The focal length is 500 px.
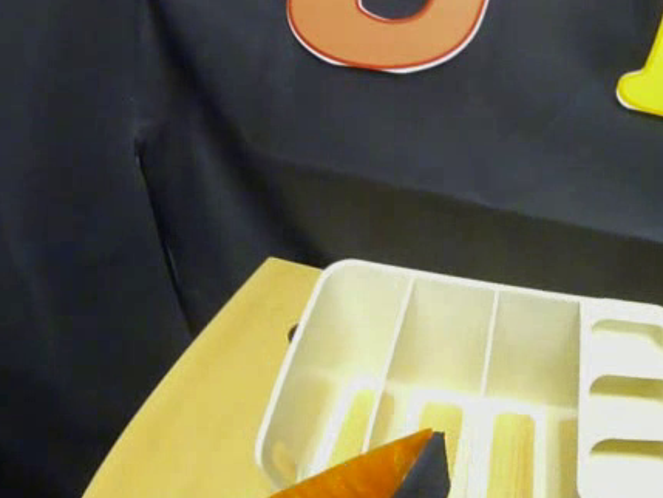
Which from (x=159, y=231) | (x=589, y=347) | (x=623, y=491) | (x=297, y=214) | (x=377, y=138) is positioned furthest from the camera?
(x=159, y=231)

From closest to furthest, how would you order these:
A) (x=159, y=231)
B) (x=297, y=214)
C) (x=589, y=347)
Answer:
(x=589, y=347) → (x=297, y=214) → (x=159, y=231)

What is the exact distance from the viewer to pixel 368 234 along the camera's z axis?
0.669 m

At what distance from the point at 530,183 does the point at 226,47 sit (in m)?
0.449

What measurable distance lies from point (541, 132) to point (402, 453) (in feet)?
1.508

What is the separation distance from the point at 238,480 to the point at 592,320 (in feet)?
1.282

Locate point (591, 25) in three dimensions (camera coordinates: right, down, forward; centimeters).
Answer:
(23.9, -26.4, 40.1)

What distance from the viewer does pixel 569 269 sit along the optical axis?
0.557 metres

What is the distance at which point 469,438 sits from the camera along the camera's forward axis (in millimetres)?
464

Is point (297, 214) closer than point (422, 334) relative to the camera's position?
No

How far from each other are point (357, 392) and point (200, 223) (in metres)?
0.444

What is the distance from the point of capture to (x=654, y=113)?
412 millimetres

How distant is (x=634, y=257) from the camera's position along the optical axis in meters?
0.502

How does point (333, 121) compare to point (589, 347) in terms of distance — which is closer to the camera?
point (589, 347)

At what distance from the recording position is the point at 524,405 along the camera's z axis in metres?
0.479

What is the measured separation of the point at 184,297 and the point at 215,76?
49.9cm

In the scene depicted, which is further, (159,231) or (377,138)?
(159,231)

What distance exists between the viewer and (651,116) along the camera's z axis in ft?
1.359

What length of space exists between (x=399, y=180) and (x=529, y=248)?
7.39 inches

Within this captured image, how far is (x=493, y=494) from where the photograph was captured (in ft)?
1.324

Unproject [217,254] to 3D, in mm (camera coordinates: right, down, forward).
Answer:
(-206, 11, 852)

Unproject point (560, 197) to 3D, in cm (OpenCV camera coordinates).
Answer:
(25.8, -6.8, 51.2)

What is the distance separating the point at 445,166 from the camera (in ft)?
1.834
